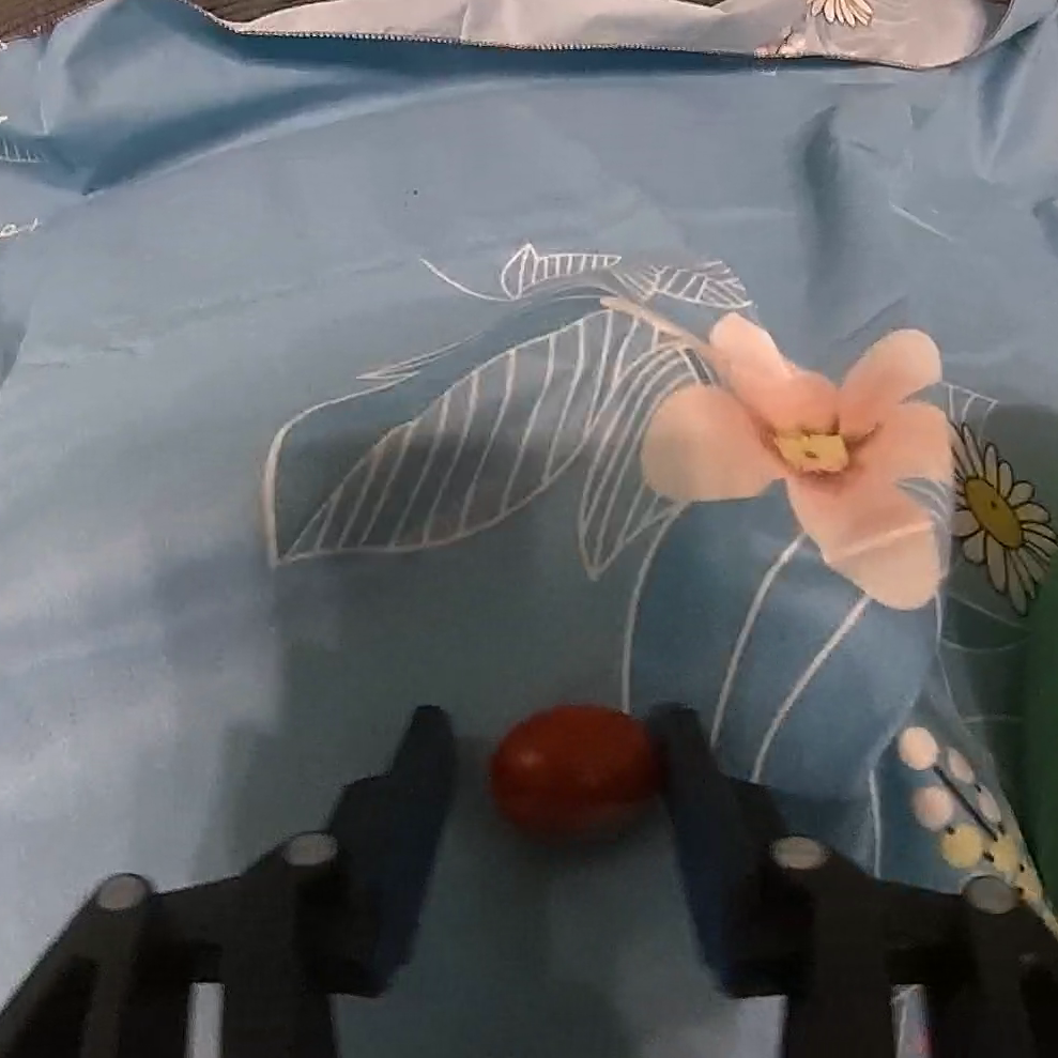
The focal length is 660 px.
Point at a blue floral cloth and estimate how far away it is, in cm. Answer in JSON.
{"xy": [161, 463], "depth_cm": 12.3}
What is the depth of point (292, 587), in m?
0.12
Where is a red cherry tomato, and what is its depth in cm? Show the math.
Location: (572, 773)
Edge pixels: (495, 799), (649, 739)
Size in pixels = sqrt((649 - 495)^2 + (799 - 739)^2) = 165 px
True size ≈ 2.9 cm
Depth = focal length * true size / size in pixels = 660 * 2.9 / 165 = 11.6 cm
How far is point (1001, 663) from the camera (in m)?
0.15
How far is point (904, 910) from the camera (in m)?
0.07
